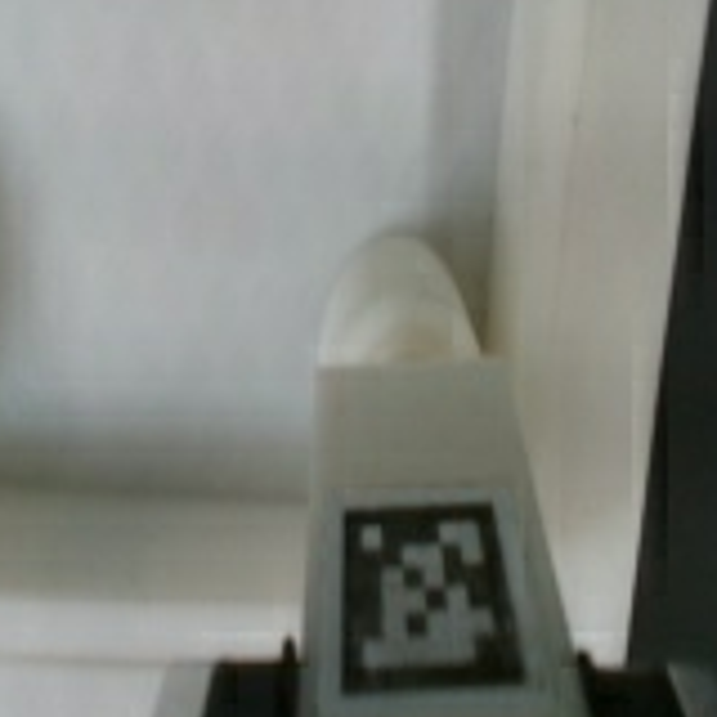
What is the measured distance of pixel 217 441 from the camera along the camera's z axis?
15.2cm

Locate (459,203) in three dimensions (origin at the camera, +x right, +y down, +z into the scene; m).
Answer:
(0.021, -0.018, 0.146)

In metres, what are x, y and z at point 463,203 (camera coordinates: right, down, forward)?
(0.022, -0.018, 0.146)

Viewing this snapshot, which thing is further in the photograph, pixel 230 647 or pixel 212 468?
pixel 212 468

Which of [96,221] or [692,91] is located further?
[96,221]

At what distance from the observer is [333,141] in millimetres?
143

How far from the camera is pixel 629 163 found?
4.74 inches

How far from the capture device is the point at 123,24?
0.449ft

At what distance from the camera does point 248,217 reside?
0.474 feet

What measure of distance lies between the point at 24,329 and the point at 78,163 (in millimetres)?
23

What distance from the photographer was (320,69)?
140mm

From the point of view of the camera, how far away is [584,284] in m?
0.124

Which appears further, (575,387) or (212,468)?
(212,468)

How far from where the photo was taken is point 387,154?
144 mm

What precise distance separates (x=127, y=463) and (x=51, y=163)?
37mm

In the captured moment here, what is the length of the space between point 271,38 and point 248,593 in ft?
0.198

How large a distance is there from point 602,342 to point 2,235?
11.6cm

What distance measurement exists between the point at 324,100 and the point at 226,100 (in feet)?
0.063

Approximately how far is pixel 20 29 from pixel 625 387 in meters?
0.119

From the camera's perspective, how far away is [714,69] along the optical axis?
145mm

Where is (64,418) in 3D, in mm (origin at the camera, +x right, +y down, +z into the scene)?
(-61, 7, 150)
